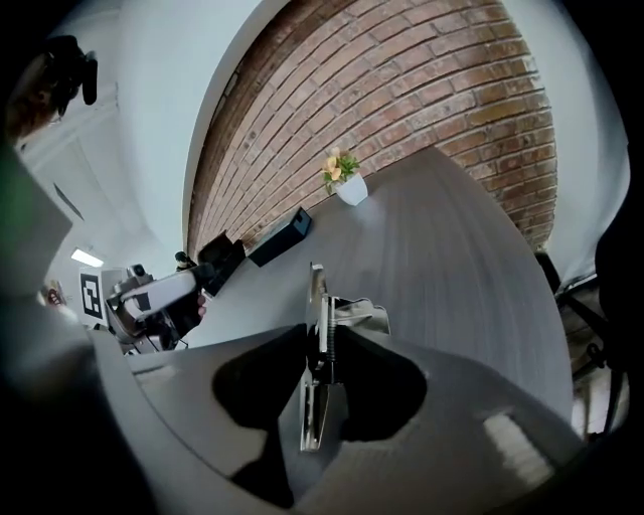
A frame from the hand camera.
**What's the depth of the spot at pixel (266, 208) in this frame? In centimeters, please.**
About 85.1 cm.

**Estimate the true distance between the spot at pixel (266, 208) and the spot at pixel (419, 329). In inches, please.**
About 35.7 in.

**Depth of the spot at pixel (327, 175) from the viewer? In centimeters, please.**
About 36.9 cm.

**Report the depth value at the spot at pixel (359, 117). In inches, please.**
About 15.3 in.

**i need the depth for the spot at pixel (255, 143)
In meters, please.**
About 0.571 m.

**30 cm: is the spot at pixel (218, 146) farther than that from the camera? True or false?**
True.

